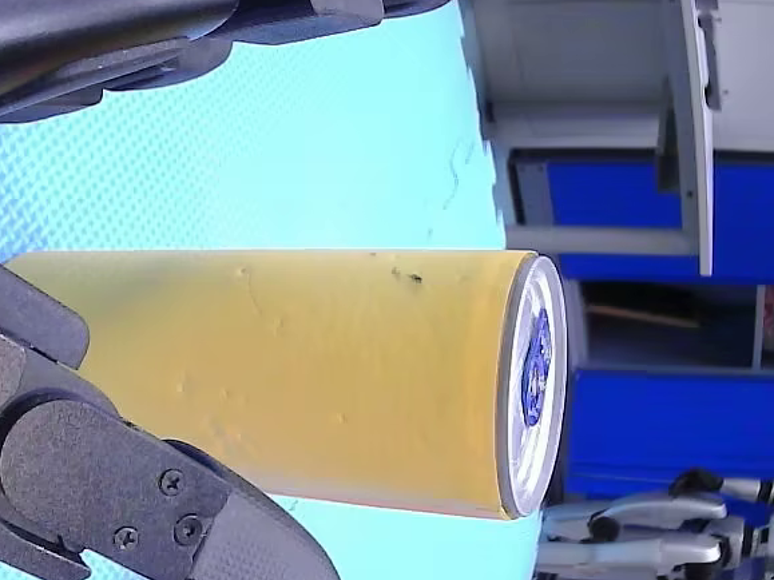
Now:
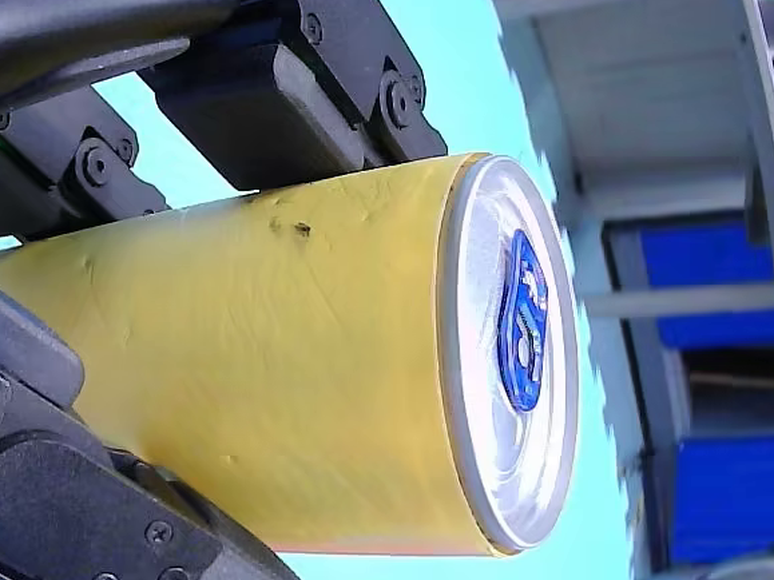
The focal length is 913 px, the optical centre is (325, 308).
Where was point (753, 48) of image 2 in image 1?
[679, 5]
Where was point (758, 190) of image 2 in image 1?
[671, 138]
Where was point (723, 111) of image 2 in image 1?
[642, 57]
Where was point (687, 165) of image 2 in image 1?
[601, 104]
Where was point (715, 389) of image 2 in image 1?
[615, 322]
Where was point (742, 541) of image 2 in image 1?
[637, 474]
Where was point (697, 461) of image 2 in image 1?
[593, 391]
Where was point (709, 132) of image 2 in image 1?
[625, 76]
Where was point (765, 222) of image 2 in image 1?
[676, 170]
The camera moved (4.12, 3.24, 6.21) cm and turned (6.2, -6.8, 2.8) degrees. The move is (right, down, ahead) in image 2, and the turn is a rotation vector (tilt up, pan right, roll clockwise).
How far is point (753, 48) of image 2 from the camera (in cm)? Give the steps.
Same point in image 1: (679, 5)
Lens distortion: too large to triangulate
Depth ≈ 139.6 cm
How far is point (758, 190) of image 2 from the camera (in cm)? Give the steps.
Same point in image 1: (671, 138)
Lens distortion: too large to triangulate
Depth ≈ 188.5 cm
